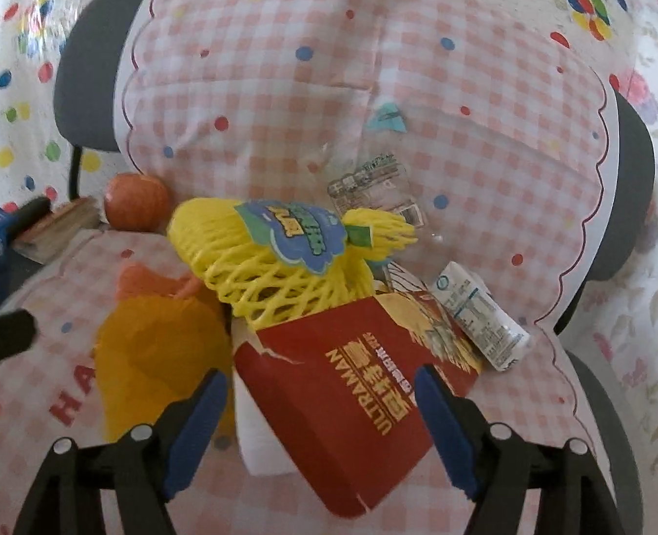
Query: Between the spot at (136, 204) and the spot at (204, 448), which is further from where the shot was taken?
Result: spot at (136, 204)
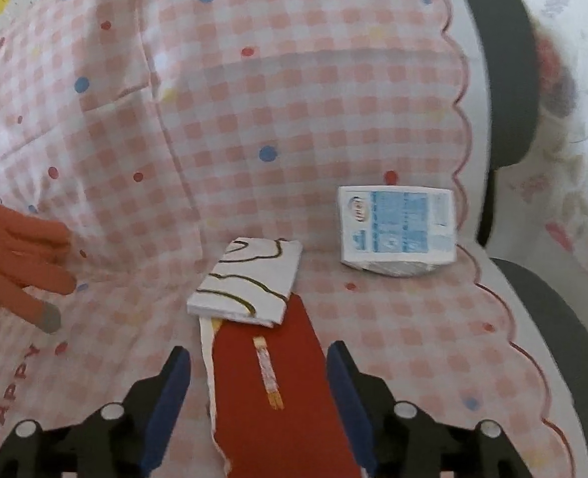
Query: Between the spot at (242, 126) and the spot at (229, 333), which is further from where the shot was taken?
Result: spot at (242, 126)
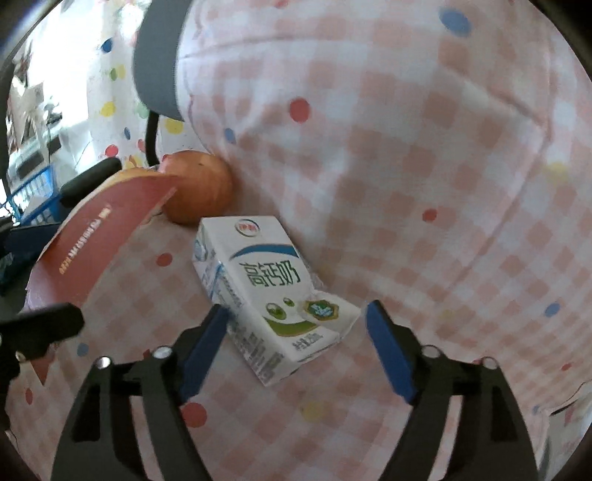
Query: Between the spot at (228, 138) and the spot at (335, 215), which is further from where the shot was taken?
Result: spot at (228, 138)
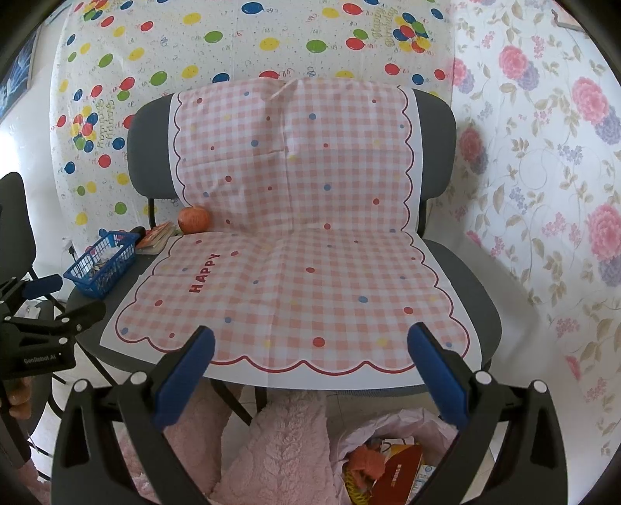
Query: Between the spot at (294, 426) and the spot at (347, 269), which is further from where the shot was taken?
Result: spot at (347, 269)
